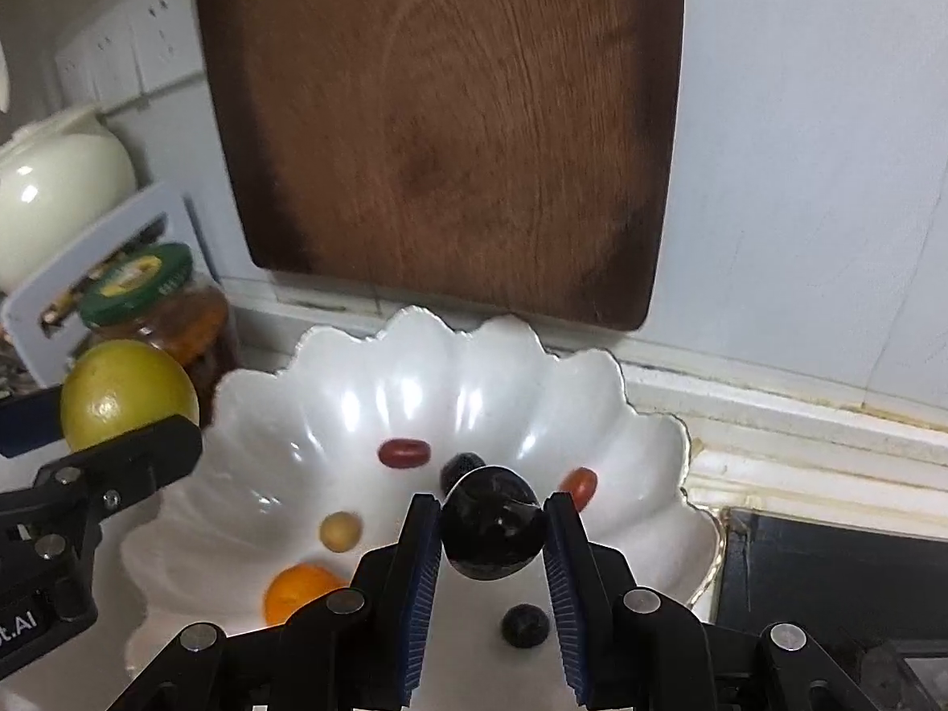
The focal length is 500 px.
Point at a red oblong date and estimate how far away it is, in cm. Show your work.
Location: (404, 453)
Edges: (377, 454), (431, 454)
Size in pixels = 431 - 377 = 54 px
Physical size ≈ 3.3 cm
Distance = focal length × physical size / size in pixels = 500 × 3.3 / 54 = 30.6 cm
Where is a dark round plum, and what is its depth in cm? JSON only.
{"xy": [490, 522], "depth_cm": 11.1}
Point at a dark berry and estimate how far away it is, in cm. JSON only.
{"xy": [525, 625], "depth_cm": 20.7}
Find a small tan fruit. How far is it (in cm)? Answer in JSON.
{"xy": [339, 531], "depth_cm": 24.6}
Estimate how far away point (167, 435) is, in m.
0.113
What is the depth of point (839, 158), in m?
0.176
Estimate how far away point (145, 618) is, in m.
0.168
